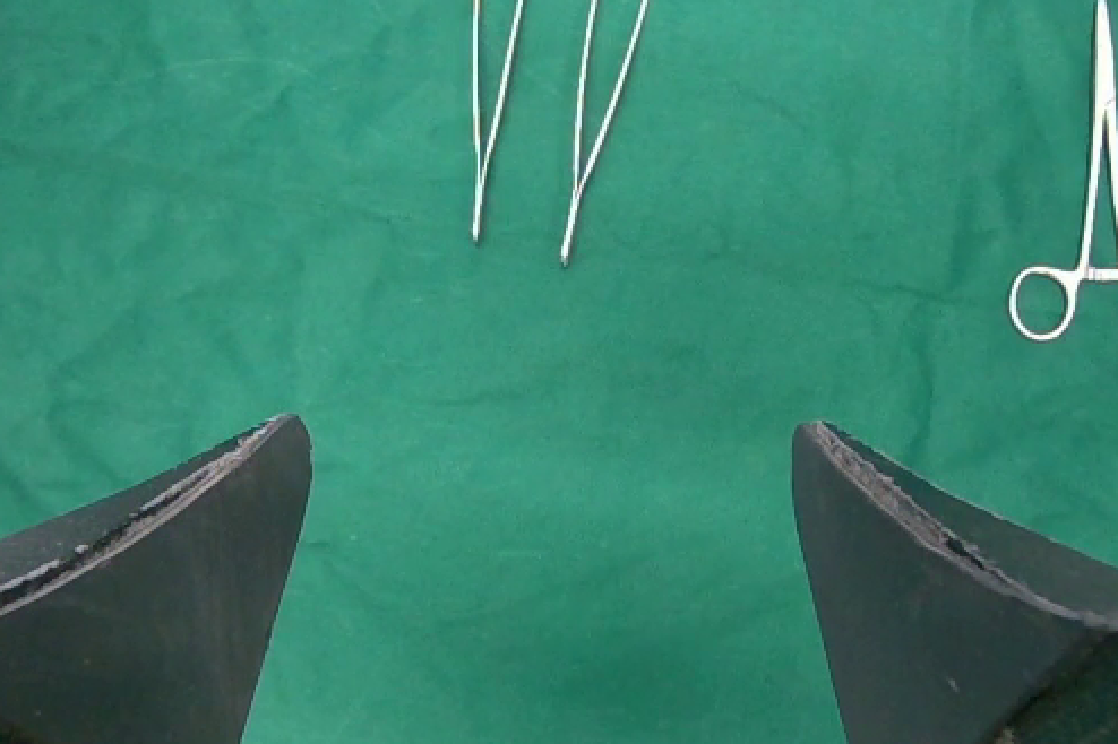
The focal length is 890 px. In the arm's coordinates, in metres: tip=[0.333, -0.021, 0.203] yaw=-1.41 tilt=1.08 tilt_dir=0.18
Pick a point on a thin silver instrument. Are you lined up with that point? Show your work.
Thin silver instrument: pixel (1107, 105)
Where the gripper would land, going straight down: (589, 477)
Offset right in the picture: about 0.202 m
Offset up in the picture: about 0.145 m
Picture right, in the arm's axes = (cos(yaw), sin(yaw)) = (cos(-1.41), sin(-1.41)) = (0.160, -0.987)
Picture up, in the arm's axes = (-sin(yaw), cos(yaw)) = (0.987, 0.160)
Move = offset right * picture right + offset up * picture up = 0.202 * (0.160, -0.987) + 0.145 * (0.987, 0.160) = (0.175, -0.176) m
Goal = tip + move = (0.333, -0.021) + (0.175, -0.176) = (0.508, -0.197) m
Distance to move = sqrt(0.175^2 + (-0.176)^2) = 0.248 m
Lined up (within 0.02 m)? 0.248 >= 0.02, so no
